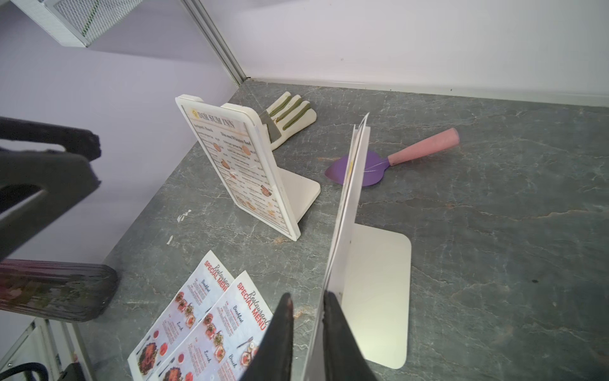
<question>Is it more than 20 inches from the camera to the point at [448, 183]? Answer yes or no.</question>
<answer>No.</answer>
<question>How much more distant than the point at [460, 190] is the point at [311, 15]? Round it.</question>
<answer>About 5 inches.</answer>
<question>How far back from the lens is the point at [465, 69]? Round it.</question>
<answer>About 14 inches.</answer>
<question>What's the depth to the point at [438, 138]? Round it.</question>
<answer>About 13 inches.</answer>
